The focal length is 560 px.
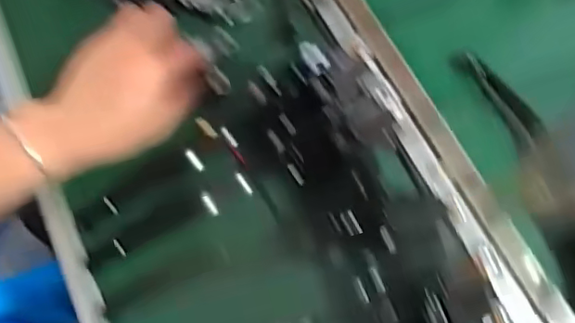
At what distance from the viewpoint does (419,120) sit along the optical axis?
1.446 feet

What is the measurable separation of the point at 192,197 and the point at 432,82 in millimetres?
210

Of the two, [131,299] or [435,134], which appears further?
[435,134]

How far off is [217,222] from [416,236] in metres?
0.143

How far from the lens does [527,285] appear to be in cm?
39.5

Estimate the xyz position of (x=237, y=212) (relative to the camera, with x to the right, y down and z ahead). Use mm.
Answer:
(-37, 37, 417)

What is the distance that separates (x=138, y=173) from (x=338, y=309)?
17.8 centimetres

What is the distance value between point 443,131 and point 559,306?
14.7 cm

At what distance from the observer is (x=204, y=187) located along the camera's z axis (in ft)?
1.388

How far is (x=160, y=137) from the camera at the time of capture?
430mm

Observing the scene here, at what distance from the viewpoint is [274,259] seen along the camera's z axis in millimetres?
398

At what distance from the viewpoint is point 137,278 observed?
39.8 centimetres

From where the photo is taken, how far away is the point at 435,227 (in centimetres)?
38.9

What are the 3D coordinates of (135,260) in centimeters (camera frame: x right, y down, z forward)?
(-10.8, 7.0, 40.2)

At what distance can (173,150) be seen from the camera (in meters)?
0.430

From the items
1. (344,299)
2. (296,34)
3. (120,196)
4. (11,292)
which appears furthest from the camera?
(11,292)

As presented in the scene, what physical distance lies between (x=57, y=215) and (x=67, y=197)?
15 mm

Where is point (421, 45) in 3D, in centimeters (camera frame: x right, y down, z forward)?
(10.7, -9.3, 45.0)

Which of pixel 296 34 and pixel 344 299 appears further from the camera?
pixel 296 34

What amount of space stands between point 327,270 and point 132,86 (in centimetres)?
19.0

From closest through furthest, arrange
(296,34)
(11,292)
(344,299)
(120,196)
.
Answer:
(344,299) < (120,196) < (296,34) < (11,292)

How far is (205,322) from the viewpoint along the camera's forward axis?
38.5 centimetres

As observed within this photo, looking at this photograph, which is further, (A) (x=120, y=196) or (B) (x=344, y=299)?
(A) (x=120, y=196)
